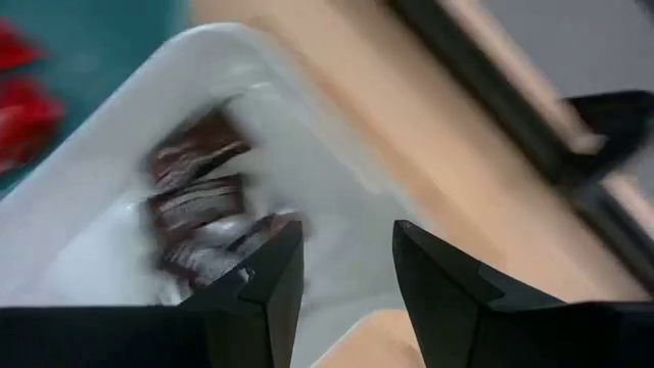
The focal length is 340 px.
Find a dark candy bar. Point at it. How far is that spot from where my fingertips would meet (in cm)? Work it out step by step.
Where the fingertips would meet: at (358, 239), depth ≈ 10.9 cm
Dark candy bar: at (200, 147), depth ≈ 17.5 cm
Ahead = object depth - fingertip depth = 17.5 - 10.9 = 6.6 cm
Right of the fingertips ≈ -7.6 cm
Down from the fingertips ≈ -3.7 cm
Straight-line distance = sqrt(ahead^2 + right^2 + down^2) = sqrt(6.6^2 + (-7.6)^2 + (-3.7)^2) = 10.7 cm
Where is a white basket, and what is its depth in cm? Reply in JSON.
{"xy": [74, 238], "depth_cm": 18.5}
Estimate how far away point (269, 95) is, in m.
0.19
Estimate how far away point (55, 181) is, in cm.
17.1
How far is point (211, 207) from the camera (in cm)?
17.5
